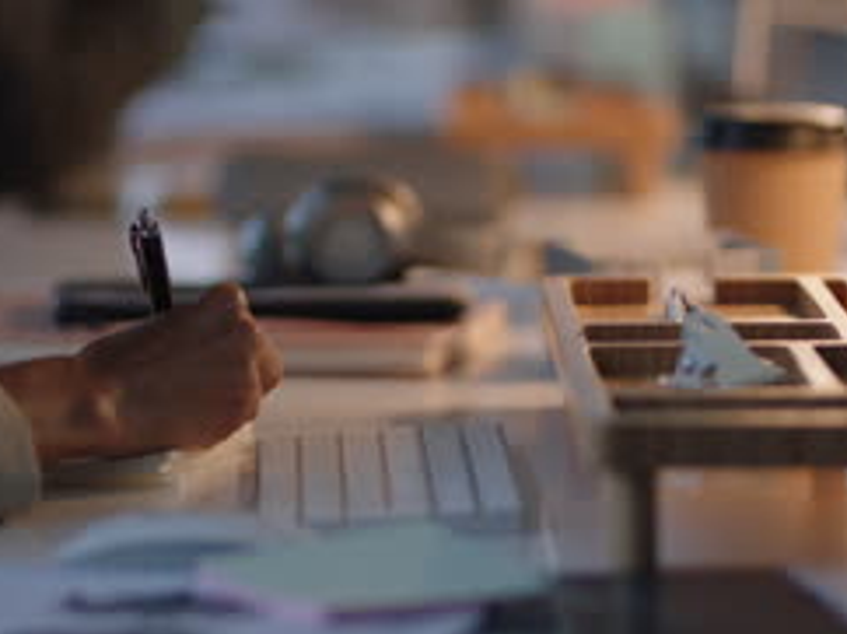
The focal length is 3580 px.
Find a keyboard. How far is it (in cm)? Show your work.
Position in the image: (386, 474)
Opposite edges: (257, 474), (516, 478)
Size in pixels = sqrt((516 - 257)^2 + (478 - 474)^2) = 259 px
True size: about 11.9 cm
Distance from the camera = focal length * true size / size in pixels = 3580 * 11.9 / 259 = 164.5 cm
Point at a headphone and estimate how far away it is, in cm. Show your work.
Position in the image: (337, 232)
Opposite edges: (243, 253), (425, 215)
Size in pixels = sqrt((425 - 243)^2 + (253 - 215)^2) = 186 px
True size: about 11.2 cm
Distance from the camera = focal length * true size / size in pixels = 3580 * 11.2 / 186 = 215.6 cm
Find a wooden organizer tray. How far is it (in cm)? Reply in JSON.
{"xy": [764, 425], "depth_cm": 145.0}
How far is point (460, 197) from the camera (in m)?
2.616
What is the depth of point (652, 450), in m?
1.452
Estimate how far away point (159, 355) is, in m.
1.677
